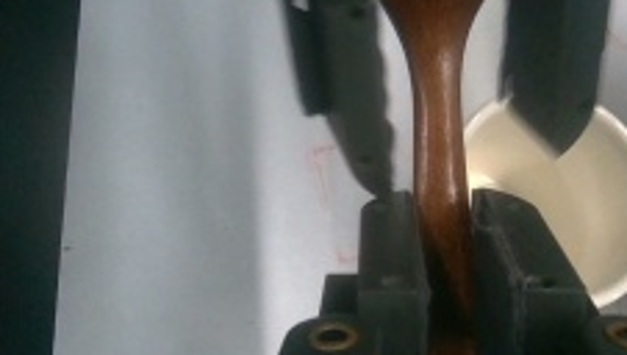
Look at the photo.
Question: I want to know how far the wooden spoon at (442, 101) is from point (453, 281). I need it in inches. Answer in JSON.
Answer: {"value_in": 1.2}

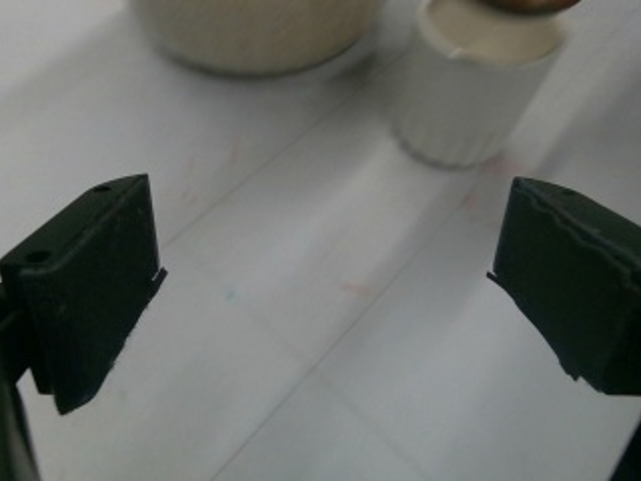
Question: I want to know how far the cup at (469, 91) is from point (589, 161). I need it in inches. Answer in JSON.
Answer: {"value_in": 4.0}

